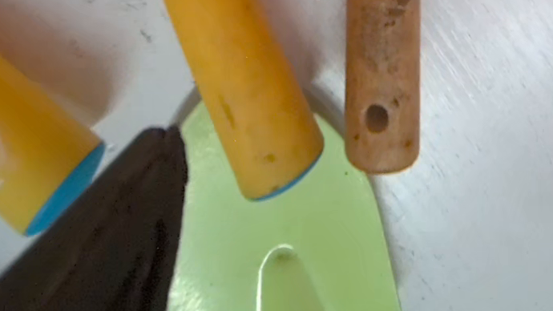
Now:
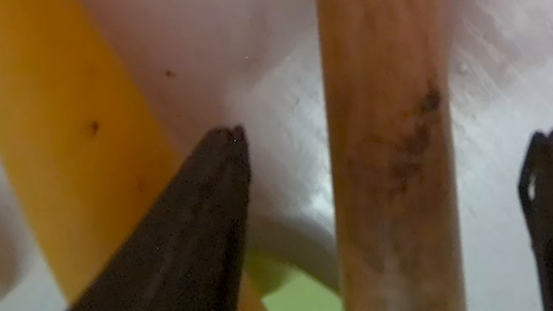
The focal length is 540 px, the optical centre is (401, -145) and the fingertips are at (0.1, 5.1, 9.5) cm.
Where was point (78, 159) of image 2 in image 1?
out of view
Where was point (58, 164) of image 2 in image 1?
out of view
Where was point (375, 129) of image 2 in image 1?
out of view
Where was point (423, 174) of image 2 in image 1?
[404, 17]
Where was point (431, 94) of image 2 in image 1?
out of view
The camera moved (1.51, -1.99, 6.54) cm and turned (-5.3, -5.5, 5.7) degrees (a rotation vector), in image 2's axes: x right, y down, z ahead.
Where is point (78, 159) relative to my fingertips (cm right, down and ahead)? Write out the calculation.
In image 1: out of view, so can't triangulate
Depth by eye ≈ 8.7 cm
Right of the camera ≈ -5.2 cm
Down from the camera ≈ 4.6 cm
From the fingertips = (right, down, depth) - fingertips = (-5.2, 4.6, 8.7) - (0.1, 5.1, 9.5) = (-5.3, -0.5, -0.8) cm
Between the fingers? no
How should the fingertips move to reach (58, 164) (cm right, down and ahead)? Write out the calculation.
In image 1: out of view, so can't triangulate
Depth by eye ≈ 8.7 cm
Right of the camera ≈ -5.5 cm
Down from the camera ≈ 4.6 cm
From the fingertips = (right, down, depth) - fingertips = (-5.5, 4.6, 8.7) - (0.1, 5.1, 9.5) = (-5.6, -0.5, -0.8) cm
Between the fingers? no
